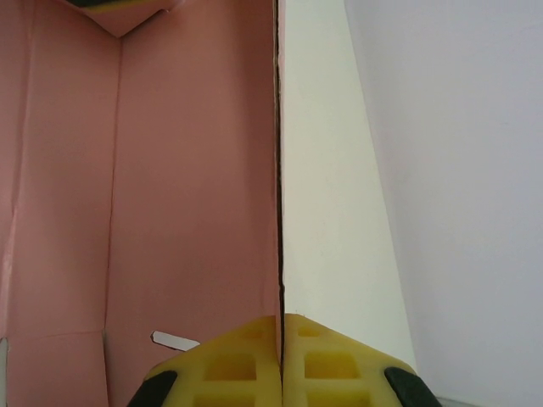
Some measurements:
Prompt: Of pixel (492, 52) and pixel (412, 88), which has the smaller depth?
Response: pixel (492, 52)

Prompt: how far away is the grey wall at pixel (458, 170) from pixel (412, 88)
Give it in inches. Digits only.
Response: 4.9

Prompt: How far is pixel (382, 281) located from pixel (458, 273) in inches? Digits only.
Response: 4.7

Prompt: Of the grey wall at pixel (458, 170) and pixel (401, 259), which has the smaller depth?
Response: grey wall at pixel (458, 170)

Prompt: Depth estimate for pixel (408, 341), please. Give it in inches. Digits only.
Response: 21.7

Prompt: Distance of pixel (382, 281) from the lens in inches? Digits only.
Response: 18.3

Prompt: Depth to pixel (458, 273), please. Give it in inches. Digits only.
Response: 18.9

